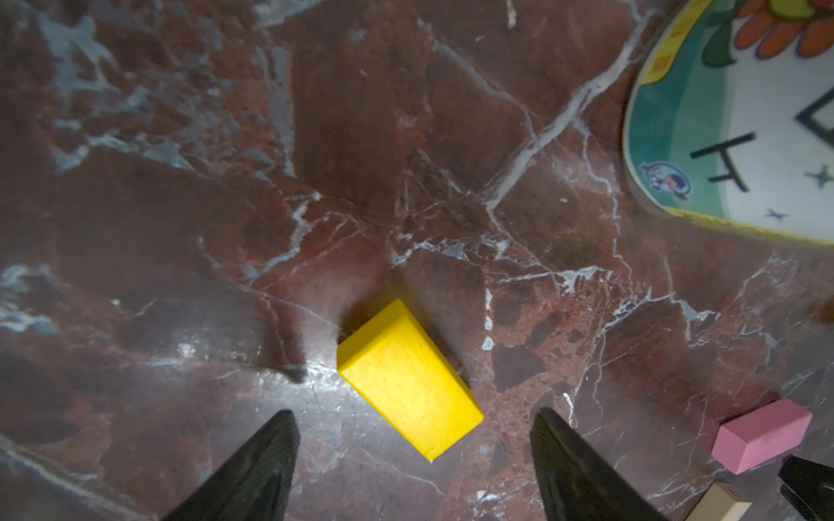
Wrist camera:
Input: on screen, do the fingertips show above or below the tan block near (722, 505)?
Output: In the image, the fingertips are above the tan block near (722, 505).
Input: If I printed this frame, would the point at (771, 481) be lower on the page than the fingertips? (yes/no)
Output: Yes.
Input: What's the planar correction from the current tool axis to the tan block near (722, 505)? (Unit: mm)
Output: Move the gripper 233 millimetres right and 168 millimetres down.
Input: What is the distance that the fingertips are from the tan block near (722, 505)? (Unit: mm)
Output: That's about 292 millimetres.
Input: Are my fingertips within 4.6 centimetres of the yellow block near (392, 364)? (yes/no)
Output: yes
